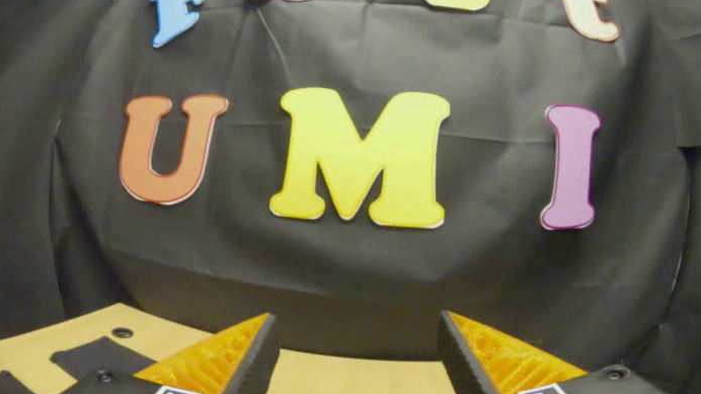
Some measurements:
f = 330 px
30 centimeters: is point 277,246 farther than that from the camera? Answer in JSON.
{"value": true}
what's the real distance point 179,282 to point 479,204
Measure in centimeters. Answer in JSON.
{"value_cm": 69.0}
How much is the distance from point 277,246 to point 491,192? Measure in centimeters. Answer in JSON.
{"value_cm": 44.2}
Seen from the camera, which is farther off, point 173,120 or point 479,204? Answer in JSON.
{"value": "point 173,120"}
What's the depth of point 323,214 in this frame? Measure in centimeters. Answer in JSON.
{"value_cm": 62.8}
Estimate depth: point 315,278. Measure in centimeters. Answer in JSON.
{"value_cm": 62.4}
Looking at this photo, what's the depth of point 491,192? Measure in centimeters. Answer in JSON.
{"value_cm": 59.8}
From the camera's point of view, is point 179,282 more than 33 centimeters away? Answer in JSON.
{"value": true}
